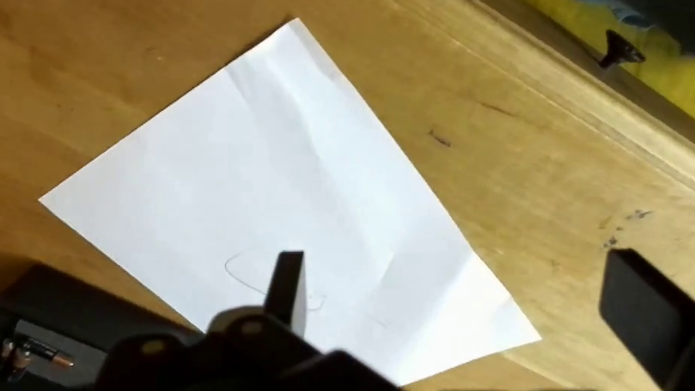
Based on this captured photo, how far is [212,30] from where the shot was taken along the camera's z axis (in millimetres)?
279

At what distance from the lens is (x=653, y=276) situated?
13.6 cm

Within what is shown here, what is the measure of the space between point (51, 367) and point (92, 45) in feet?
0.979

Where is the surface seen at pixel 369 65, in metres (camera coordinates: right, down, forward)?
(0.011, -0.066, 0.282)

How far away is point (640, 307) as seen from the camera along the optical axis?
138mm

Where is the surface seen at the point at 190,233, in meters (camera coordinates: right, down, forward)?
(-0.102, 0.025, 0.363)

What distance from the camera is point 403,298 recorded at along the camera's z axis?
0.382 meters

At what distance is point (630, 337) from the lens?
0.470ft

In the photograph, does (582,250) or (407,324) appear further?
(407,324)

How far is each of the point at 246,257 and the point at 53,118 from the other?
14.2 centimetres

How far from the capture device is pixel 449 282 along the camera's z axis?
368 mm

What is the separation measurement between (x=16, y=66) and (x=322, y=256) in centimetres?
20.5

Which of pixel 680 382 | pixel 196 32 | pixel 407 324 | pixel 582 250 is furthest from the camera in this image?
pixel 407 324

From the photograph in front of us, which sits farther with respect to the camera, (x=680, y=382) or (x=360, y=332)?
(x=360, y=332)

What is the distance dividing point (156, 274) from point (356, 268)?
5.57 inches

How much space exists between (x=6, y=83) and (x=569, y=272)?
0.350 m

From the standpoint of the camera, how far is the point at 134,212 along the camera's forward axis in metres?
0.357

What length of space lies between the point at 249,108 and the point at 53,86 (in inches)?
4.27

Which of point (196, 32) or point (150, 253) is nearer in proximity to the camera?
point (196, 32)

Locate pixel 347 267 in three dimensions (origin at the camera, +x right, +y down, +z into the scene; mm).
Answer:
(0, 48, 369)

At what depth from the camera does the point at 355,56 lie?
0.280 m

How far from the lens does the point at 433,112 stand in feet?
0.967

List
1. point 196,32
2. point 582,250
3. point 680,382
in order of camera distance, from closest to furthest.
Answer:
point 680,382, point 196,32, point 582,250
